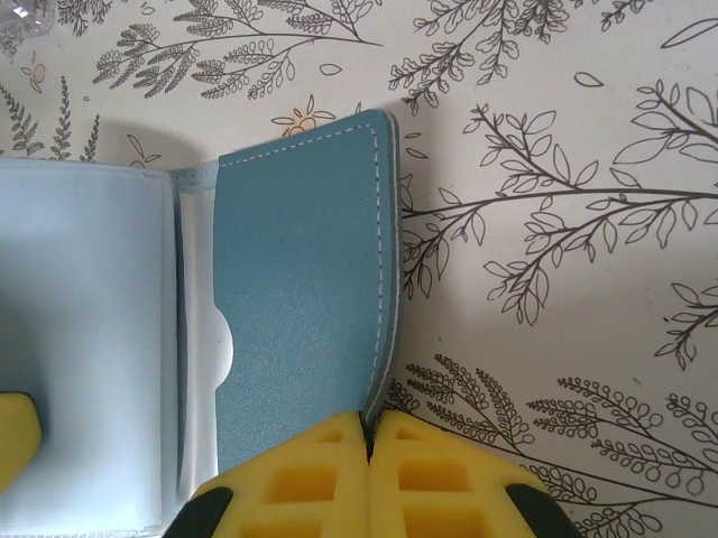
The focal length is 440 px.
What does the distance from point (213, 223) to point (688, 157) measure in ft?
0.355

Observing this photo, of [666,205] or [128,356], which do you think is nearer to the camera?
[666,205]

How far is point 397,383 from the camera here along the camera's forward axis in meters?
0.102

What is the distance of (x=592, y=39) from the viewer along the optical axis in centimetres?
8.7

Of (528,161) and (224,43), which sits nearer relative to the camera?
(528,161)

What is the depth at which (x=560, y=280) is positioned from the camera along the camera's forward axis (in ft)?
0.288

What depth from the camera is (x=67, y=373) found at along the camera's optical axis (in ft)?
0.369

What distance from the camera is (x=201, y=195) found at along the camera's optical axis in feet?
0.406

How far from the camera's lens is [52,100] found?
166 mm

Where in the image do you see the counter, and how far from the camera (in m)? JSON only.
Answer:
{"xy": [561, 223], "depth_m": 0.088}

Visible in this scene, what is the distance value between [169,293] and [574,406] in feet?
0.338

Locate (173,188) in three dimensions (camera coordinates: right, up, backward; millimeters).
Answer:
(-54, 23, -125)

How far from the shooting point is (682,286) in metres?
0.079

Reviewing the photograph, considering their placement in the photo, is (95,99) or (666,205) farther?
(95,99)

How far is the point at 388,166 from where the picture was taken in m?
0.091

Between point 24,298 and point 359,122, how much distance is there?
3.83 inches

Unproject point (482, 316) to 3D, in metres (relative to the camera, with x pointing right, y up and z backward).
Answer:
(0.026, -0.010, -0.094)

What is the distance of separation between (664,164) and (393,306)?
0.058 metres
